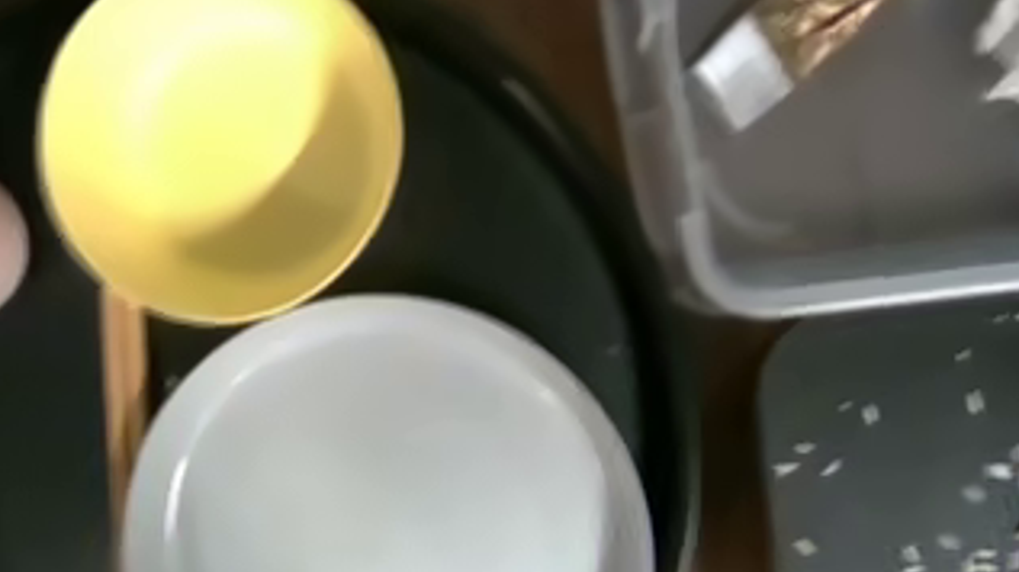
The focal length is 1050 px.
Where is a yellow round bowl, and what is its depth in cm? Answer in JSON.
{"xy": [223, 130], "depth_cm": 37.4}
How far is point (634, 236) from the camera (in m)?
0.35
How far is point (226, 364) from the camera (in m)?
0.38
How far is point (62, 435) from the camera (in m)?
0.40
